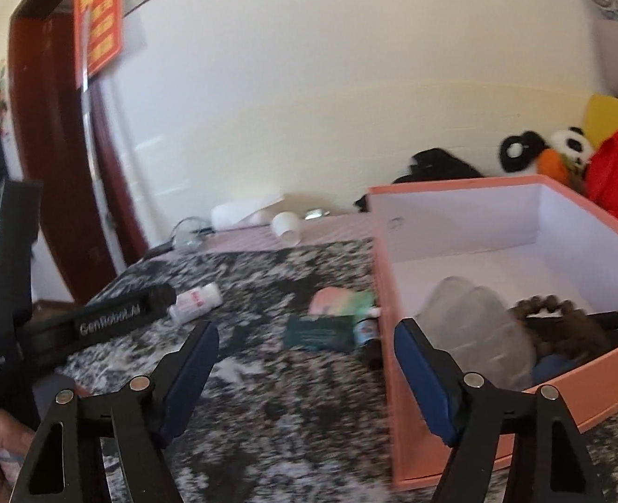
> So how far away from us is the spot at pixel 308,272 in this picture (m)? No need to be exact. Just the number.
0.46
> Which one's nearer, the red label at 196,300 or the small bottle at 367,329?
small bottle
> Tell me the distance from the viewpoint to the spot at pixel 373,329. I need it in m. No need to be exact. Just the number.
0.30
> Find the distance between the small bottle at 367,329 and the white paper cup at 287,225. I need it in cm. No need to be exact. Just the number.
31
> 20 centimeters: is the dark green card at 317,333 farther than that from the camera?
yep
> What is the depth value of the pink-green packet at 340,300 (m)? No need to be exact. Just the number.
0.37
